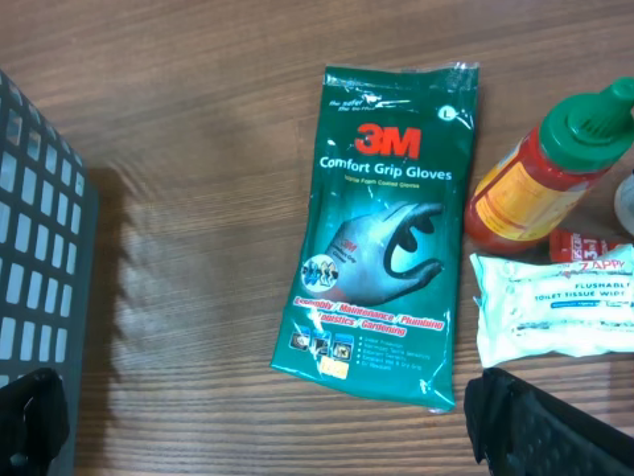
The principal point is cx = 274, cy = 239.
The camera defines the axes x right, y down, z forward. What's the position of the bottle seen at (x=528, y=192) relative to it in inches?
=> (6.1, -1.1, 10.2)
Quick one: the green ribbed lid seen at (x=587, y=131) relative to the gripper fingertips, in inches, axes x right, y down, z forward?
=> (6.2, -3.4, 4.6)
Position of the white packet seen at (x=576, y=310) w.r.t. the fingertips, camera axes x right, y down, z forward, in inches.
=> (8.4, 0.6, 7.9)
